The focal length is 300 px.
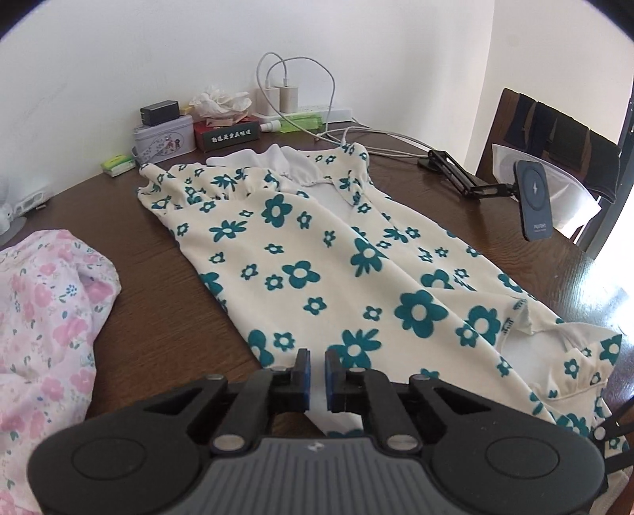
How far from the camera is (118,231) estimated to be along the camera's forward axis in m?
0.27

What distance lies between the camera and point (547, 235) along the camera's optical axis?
259 mm

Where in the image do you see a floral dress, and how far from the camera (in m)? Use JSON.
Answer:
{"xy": [357, 269], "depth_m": 0.204}

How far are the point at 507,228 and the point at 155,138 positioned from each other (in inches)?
20.80

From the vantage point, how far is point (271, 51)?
0.44 metres

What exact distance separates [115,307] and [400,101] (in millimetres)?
838

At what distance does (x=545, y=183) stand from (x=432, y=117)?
72.0 centimetres

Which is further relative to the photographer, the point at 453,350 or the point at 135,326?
the point at 135,326

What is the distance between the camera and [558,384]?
145 mm

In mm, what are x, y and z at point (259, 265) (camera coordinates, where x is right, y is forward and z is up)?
(-44, 219, 15)

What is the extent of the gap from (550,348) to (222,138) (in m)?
0.52

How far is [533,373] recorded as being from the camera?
0.16 m

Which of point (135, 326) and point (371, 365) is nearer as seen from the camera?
point (371, 365)

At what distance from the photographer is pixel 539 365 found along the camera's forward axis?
0.547ft

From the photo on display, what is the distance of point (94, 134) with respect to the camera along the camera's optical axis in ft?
1.16

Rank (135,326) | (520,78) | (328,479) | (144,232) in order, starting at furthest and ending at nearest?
(520,78) → (144,232) → (135,326) → (328,479)

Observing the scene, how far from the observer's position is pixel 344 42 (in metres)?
0.50

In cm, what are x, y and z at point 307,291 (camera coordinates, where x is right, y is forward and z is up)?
(-0.7, 20.2, -0.5)
